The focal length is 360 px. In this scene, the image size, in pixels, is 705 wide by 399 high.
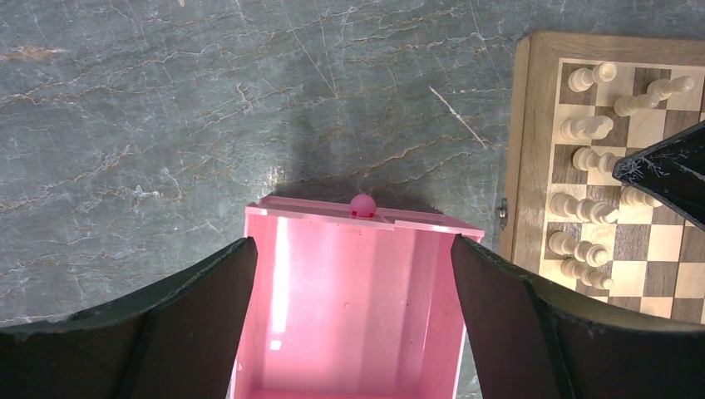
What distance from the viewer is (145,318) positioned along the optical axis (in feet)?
0.235

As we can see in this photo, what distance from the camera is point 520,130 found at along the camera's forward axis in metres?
0.280

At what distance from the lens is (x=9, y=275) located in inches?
10.90

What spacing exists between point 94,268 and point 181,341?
0.850 ft

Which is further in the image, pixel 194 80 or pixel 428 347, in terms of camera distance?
pixel 428 347

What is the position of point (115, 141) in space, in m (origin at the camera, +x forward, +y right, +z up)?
(0.273, -0.186, 0.045)

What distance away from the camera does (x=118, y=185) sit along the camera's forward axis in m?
0.276

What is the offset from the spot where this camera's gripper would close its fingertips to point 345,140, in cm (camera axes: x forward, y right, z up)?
(13.8, -0.8, 6.6)

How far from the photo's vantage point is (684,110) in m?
0.281

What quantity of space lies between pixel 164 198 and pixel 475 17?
0.285 metres

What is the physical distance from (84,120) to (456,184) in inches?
11.59

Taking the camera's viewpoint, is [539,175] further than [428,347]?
No

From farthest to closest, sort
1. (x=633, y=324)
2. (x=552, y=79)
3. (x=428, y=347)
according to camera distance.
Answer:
(x=428, y=347)
(x=552, y=79)
(x=633, y=324)

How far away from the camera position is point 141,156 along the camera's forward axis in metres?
0.275

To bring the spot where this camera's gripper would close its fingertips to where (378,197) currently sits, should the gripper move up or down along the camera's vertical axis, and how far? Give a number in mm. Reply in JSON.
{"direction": "up", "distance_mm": 21}

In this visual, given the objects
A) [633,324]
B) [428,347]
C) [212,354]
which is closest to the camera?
[633,324]

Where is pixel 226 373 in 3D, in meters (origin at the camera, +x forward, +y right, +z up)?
(0.115, -0.042, -0.056)

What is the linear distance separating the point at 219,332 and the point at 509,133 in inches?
10.64

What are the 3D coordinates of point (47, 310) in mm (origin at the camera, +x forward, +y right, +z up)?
(282, -247, -88)

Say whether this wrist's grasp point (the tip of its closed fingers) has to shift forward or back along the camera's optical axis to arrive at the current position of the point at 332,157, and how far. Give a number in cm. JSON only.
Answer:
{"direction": "forward", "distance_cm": 13.9}

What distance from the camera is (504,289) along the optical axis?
0.318ft

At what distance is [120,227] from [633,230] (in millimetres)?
411

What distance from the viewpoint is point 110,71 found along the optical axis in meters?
0.267

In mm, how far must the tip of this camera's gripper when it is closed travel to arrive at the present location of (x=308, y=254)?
148

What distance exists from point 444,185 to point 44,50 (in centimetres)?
32.0

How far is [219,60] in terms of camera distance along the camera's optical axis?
10.73 inches
